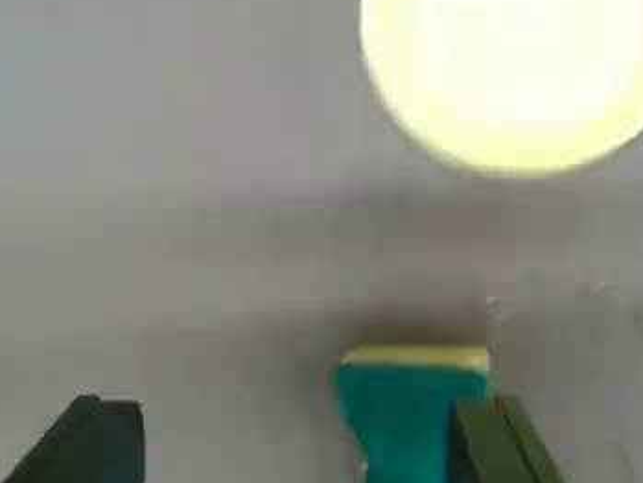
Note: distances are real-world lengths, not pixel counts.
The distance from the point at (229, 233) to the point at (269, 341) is 0.06 m.
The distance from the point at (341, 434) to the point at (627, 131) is 0.19 m.
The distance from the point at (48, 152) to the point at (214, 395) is 0.15 m.
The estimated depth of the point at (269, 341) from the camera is 0.35 m.
